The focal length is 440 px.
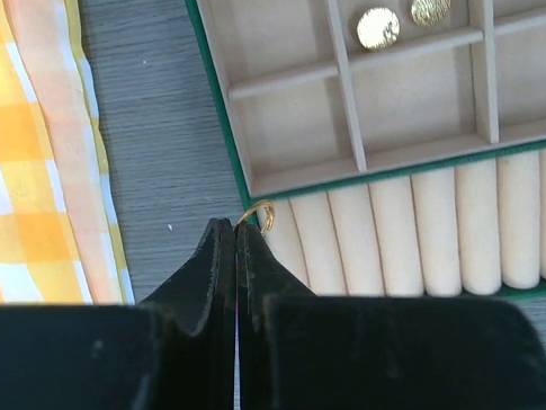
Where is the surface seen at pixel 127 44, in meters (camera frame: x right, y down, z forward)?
(-0.061, -0.067, 0.179)

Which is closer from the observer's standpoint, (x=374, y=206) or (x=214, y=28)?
(x=214, y=28)

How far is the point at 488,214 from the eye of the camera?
187mm

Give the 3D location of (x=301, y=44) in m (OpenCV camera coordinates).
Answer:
(0.011, -0.064, 0.175)

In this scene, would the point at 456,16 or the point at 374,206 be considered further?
the point at 374,206

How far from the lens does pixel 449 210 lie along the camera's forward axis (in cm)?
19.0

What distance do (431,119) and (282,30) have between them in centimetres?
7.0

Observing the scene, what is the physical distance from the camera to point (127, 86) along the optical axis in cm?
18.6

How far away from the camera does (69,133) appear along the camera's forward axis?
0.19 meters

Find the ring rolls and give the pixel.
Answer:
(423,224)

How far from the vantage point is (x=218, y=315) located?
0.256 ft

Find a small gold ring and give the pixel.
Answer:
[259, 214]

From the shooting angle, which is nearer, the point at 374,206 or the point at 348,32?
the point at 348,32

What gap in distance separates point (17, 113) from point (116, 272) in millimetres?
89

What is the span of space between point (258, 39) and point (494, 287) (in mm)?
147

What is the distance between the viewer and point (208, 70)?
6.81 inches

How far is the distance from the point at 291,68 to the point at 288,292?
11.6cm

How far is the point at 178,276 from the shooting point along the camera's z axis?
0.10 meters

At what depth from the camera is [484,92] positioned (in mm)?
170
